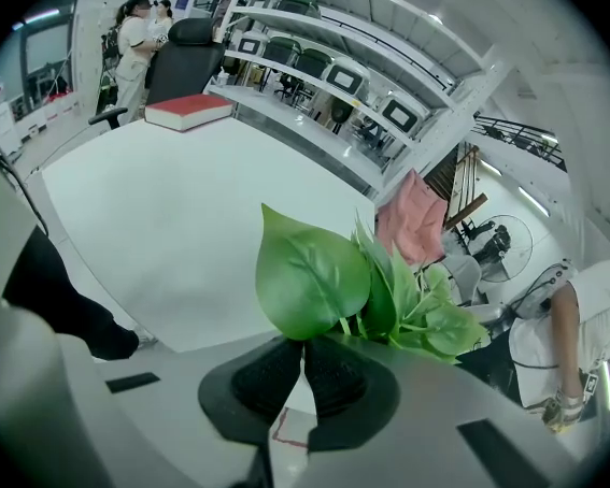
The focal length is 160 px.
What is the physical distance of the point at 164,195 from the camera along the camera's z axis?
234 mm

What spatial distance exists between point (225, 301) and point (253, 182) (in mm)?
269

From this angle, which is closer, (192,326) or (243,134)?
(192,326)

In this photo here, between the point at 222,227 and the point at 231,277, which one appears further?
the point at 222,227

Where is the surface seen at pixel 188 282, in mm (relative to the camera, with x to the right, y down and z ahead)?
(-161, 52, 193)

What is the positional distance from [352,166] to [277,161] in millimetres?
1033

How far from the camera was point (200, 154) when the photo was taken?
0.327m

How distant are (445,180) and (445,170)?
268 millimetres

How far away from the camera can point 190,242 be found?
8.71 inches

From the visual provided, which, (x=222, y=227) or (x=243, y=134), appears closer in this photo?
(x=222, y=227)

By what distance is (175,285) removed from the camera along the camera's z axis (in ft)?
0.598

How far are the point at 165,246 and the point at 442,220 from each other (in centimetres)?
213.1

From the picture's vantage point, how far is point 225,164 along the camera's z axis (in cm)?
34.5

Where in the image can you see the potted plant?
(314,277)

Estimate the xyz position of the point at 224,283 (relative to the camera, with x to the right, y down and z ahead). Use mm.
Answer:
(-116, 56, 216)

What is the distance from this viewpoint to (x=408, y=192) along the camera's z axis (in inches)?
55.57

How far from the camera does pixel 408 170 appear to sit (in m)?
1.082

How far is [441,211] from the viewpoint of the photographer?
1.453 m
